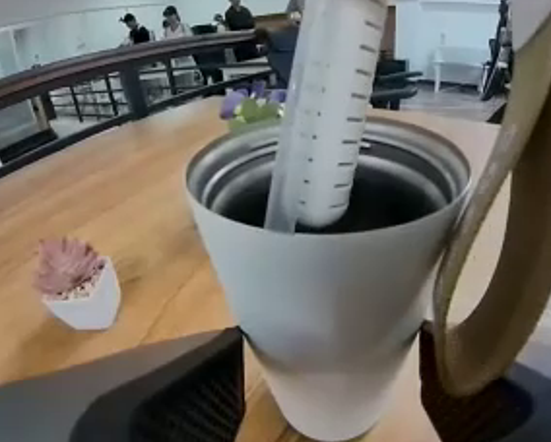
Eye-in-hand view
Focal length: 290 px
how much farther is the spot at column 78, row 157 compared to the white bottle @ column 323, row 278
The spot at column 78, row 157 sits 59.0 cm further back.

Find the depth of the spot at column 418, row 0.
396.8 cm or so.

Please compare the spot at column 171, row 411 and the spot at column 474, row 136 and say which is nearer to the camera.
The spot at column 171, row 411 is nearer.

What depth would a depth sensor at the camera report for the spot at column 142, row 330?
About 24.3 cm.

